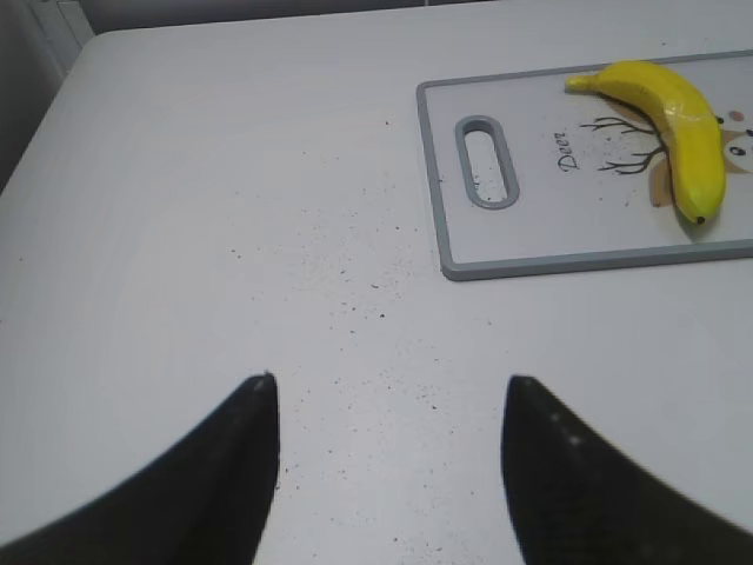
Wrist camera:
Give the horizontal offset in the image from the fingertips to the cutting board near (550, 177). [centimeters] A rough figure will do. I'd say 13 centimeters right.
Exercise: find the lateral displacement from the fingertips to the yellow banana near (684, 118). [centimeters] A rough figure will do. Approximately 22 centimeters right.
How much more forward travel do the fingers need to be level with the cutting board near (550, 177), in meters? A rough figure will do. Approx. 0.35 meters.
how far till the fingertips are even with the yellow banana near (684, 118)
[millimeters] Around 351 millimeters to go.
